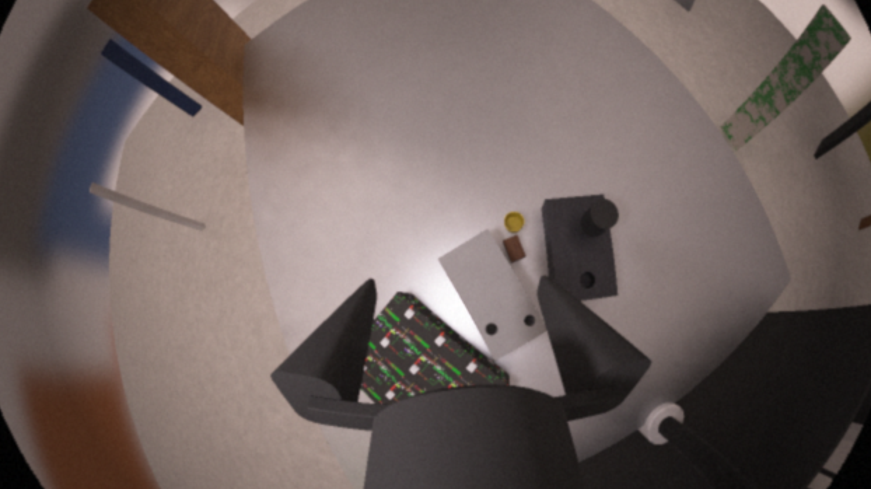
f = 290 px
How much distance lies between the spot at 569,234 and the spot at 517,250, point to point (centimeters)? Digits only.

10

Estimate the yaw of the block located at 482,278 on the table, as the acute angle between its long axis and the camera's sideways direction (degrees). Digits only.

61

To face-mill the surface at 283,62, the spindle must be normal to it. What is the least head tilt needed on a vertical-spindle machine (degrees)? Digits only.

0

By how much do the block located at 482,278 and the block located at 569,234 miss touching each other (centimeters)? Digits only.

3

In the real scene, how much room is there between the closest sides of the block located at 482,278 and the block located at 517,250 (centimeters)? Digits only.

1

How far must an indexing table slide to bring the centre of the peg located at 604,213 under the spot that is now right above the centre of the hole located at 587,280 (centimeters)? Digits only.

10

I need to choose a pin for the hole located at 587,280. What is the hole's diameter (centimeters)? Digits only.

3

